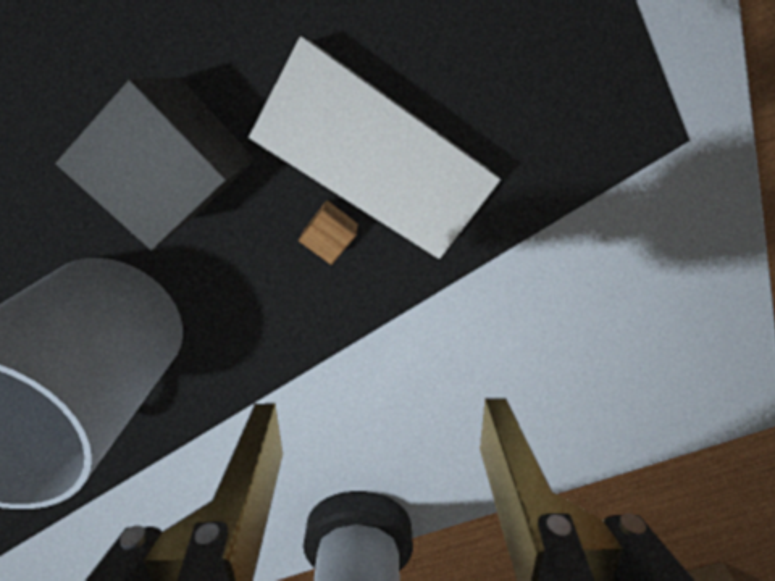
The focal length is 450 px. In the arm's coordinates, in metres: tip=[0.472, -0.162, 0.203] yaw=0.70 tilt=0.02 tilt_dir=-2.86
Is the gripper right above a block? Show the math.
Block: pixel (370, 150)
Going straight down, the gripper lands at: (380, 249)
Offset right in the picture ≈ -0.004 m
Offset up in the picture ≈ 0.062 m
Picture right, in the arm's axes = (cos(yaw), sin(yaw)) = (cos(0.70), sin(0.70)) = (0.765, 0.644)
Picture up, in the arm's axes = (-sin(yaw), cos(yaw)) = (-0.644, 0.765)
Move = offset right · picture right + offset up · picture up = -0.004 · (0.765, 0.644) + 0.062 · (-0.644, 0.765) = (-0.043, 0.045) m
New position = tip + move = (0.472, -0.162) + (-0.043, 0.045) = (0.429, -0.117) m
Distance to move = √((-0.043)² + 0.045²) = 0.062 m
Lined up (within 0.02 m)? 0.062 ≥ 0.02, so no
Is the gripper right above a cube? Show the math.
Cube: pixel (328, 233)
Going straight down, the gripper lands at: (380, 249)
Offset right in the picture ≈ -0.028 m
Offset up in the picture ≈ 0.018 m
Picture right, in the arm's axes = (cos(yaw), sin(yaw)) = (cos(0.70), sin(0.70)) = (0.765, 0.644)
Picture up, in the arm's axes = (-sin(yaw), cos(yaw)) = (-0.644, 0.765)
Move = offset right · picture right + offset up · picture up = -0.028 · (0.765, 0.644) + 0.018 · (-0.644, 0.765) = (-0.033, -0.004) m
New position = tip + move = (0.472, -0.162) + (-0.033, -0.004) = (0.439, -0.166) m
Distance to move = √((-0.033)² + (-0.004)²) = 0.033 m
Lined up (within 0.02 m)? 0.033 ≥ 0.02, so no
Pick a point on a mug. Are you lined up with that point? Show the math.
Mug: pixel (52, 344)
Going straight down, the gripper lands at: (380, 249)
Offset right in the picture ≈ -0.149 m
Offset up in the picture ≈ -0.012 m
Picture right, in the arm's axes = (cos(yaw), sin(yaw)) = (cos(0.70), sin(0.70)) = (0.765, 0.644)
Picture up, in the arm's axes = (-sin(yaw), cos(yaw)) = (-0.644, 0.765)
Move = offset right · picture right + offset up · picture up = -0.149 · (0.765, 0.644) + (-0.012) · (-0.644, 0.765) = (-0.106, -0.105) m
New position = tip + move = (0.472, -0.162) + (-0.106, -0.105) = (0.366, -0.267) m
Distance to move = √((-0.106)² + (-0.105)²) = 0.149 m
Lined up (within 0.02 m)? 0.149 ≥ 0.02, so no
